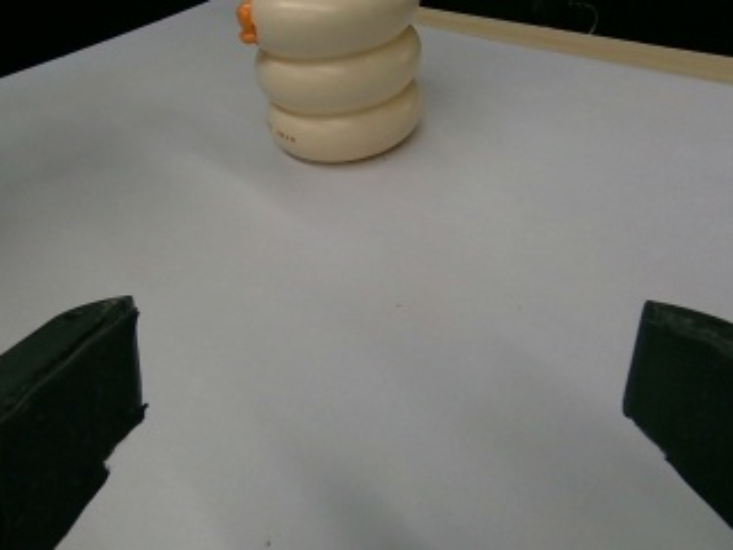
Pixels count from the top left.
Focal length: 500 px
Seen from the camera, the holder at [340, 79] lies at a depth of 27.3cm.
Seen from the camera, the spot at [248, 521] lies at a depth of 16.3cm.
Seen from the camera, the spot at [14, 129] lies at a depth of 41.4cm.
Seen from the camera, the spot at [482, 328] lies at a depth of 21.2cm.
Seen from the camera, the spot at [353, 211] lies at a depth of 27.8cm.
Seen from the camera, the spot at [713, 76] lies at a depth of 36.1cm.
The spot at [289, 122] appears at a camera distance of 29.9cm.
